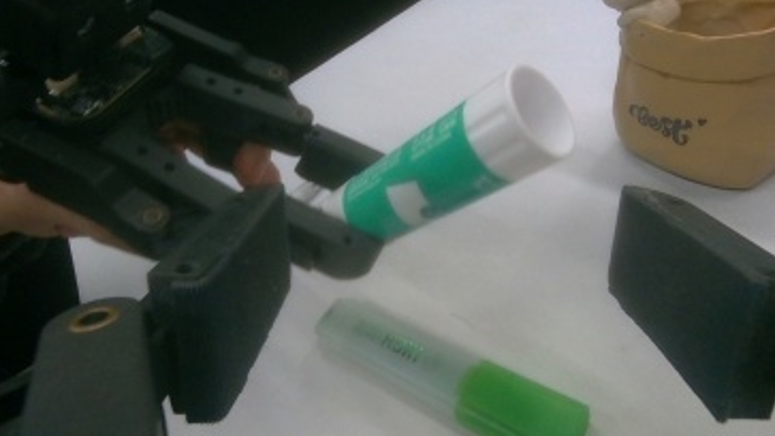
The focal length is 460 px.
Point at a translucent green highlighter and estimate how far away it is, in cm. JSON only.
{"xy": [494, 400], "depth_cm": 15.9}
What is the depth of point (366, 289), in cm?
23.9
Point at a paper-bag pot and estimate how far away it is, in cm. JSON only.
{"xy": [720, 84], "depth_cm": 17.8}
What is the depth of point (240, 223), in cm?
8.0
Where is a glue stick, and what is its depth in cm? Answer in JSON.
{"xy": [502, 133], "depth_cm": 10.6}
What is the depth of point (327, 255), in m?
0.147
